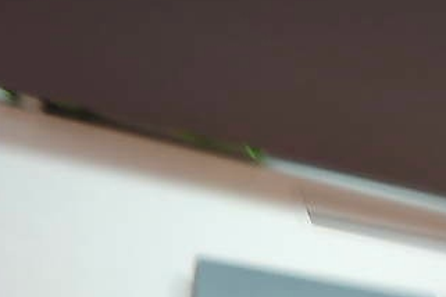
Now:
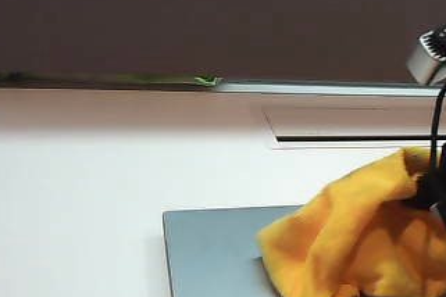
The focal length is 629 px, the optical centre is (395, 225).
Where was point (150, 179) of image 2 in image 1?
[189, 228]
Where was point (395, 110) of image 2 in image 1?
[422, 214]
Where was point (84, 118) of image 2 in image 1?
[139, 165]
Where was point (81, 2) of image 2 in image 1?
[164, 64]
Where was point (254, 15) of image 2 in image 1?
[313, 106]
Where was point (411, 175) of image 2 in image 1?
moved
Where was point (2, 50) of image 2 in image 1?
[81, 92]
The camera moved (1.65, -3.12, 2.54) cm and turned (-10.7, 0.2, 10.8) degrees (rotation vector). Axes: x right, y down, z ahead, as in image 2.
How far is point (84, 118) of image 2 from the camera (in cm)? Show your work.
In image 1: (139, 165)
Lens distortion: small
Without the rotation = (139, 165) rotated by (10.7, -0.2, -10.8) degrees = (111, 95)
Shift in x = 111 - 84 = 27 px
Pixels from centre = 111 - 395 = -284 px
Depth = (focal length · move right - pixels from centre · move ahead) / shift = (629 · 1.65 - (-284) · 2.54) / 27 = (1037.85 - (-721.36)) / 27 = 1759.21 / 27 = 65.2 cm
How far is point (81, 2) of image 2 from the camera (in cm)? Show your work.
In image 1: (164, 64)
Lens distortion: small
Without the rotation = (164, 64) rotated by (10.7, -0.2, -10.8) degrees = (108, -18)
Shift in x = 108 - 81 = 27 px
Pixels from centre = 108 - 395 = -287 px
Depth = (focal length · move right - pixels from centre · move ahead) / shift = (629 · 1.65 - (-287) · 2.54) / 27 = (1037.85 - (-728.98)) / 27 = 1766.83 / 27 = 65.4 cm
